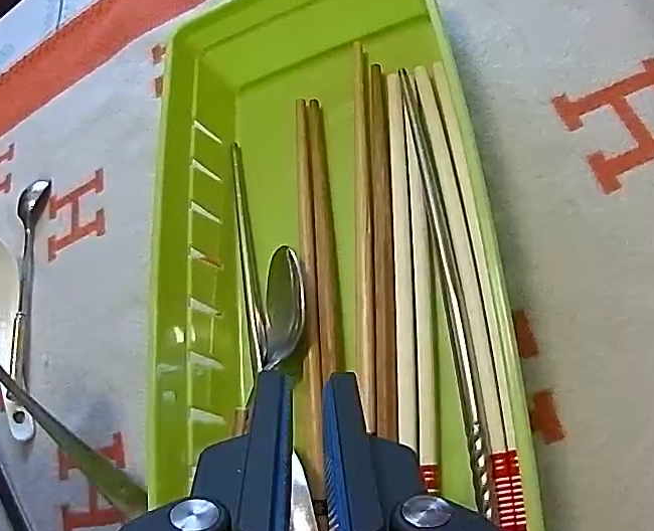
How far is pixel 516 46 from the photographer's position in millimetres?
232

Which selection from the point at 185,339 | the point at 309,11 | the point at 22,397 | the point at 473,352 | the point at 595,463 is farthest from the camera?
the point at 22,397

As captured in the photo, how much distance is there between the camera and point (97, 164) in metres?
0.330

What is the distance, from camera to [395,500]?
0.288 ft

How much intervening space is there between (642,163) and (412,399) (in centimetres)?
11.3

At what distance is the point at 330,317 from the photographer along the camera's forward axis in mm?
222

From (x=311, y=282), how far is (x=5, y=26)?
458 millimetres

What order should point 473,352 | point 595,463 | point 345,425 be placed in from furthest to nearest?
point 473,352, point 595,463, point 345,425

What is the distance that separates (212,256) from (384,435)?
98 mm

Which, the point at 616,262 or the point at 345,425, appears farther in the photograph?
the point at 616,262

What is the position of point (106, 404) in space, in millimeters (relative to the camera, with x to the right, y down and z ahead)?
(-101, 65, 266)

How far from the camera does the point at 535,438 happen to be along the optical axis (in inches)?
7.08

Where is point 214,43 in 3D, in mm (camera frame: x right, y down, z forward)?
(-51, -102, 269)

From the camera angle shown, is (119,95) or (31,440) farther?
(119,95)

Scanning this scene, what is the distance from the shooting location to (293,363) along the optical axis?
0.709 feet

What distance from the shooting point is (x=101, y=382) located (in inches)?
10.70

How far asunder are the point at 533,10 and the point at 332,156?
107 mm

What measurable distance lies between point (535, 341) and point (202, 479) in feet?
0.431

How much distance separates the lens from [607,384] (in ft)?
0.577

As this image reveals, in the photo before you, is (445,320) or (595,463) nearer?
(595,463)

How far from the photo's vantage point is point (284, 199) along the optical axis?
0.257 metres

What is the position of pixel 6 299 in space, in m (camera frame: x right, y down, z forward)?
(-0.186, 0.021, 0.326)

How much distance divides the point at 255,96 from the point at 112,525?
20.8cm
